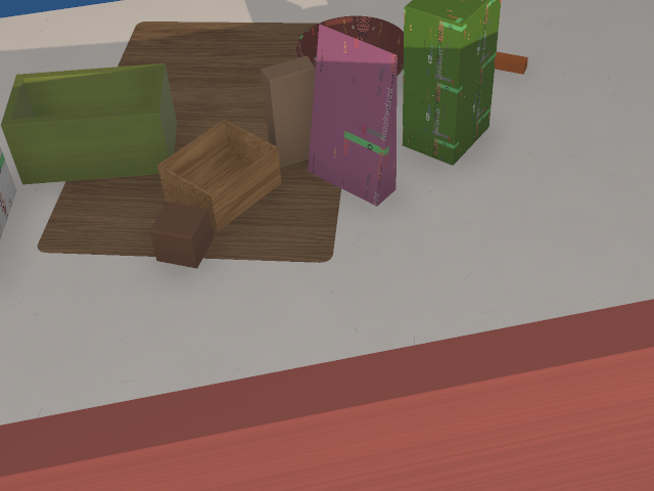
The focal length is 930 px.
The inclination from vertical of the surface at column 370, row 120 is 11 deg.
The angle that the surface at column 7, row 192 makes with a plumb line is 0 deg.
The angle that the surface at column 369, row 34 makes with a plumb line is 28 deg.
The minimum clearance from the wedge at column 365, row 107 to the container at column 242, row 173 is 1.2 inches.
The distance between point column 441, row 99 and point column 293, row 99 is 5.3 inches.
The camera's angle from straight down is 45 deg.
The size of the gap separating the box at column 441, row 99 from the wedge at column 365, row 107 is 2.2 inches.
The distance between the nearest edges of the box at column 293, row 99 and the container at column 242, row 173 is 0.5 inches.
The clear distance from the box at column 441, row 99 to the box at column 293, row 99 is 3.2 inches.
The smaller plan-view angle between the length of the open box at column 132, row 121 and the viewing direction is 89 deg.
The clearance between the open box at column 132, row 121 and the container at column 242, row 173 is 1.0 inches.
